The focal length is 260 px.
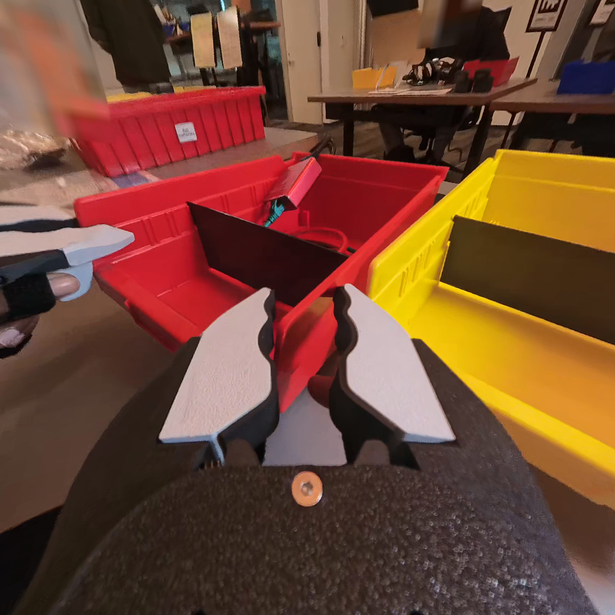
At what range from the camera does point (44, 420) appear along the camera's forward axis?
8.22 inches

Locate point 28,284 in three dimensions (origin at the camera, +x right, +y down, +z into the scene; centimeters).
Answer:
(-18.4, -1.5, 17.0)

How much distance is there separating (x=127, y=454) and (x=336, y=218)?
1.106 feet

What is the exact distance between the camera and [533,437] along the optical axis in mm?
134

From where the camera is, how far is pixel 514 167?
29.2 cm

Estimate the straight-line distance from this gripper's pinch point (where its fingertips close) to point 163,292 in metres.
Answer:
0.193

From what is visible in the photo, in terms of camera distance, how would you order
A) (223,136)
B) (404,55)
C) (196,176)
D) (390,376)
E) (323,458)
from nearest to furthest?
(390,376)
(323,458)
(196,176)
(223,136)
(404,55)

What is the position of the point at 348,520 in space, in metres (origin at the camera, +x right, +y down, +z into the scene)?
(0.007, 0.037, 0.045)

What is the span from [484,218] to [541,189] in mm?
59

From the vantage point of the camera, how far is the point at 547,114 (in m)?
1.149

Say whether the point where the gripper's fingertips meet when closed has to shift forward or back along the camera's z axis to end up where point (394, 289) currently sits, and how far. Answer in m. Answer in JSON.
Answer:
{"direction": "forward", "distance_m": 0.048}

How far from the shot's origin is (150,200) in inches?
9.16

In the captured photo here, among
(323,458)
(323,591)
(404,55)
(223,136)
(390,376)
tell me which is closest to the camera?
(323,591)

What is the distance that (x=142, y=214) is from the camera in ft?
0.759

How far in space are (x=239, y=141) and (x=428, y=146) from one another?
224.4 cm

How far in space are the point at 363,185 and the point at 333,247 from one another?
0.080m

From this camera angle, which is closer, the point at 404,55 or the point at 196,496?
the point at 196,496

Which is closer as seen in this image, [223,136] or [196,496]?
[196,496]

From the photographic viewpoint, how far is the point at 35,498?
0.169m

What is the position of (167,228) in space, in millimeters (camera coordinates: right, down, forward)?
(-136, -77, 251)

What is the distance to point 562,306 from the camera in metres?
0.223

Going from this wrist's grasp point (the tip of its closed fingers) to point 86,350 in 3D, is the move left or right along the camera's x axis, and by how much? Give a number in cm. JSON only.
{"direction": "left", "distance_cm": 22.2}

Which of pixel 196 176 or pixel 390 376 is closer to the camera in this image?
pixel 390 376

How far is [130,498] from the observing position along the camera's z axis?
0.169ft

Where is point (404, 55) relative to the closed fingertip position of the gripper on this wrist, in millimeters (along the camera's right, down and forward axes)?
(573, -1480, 1380)

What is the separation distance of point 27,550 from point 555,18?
3.175 m

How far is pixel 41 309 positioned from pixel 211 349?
17.8 centimetres
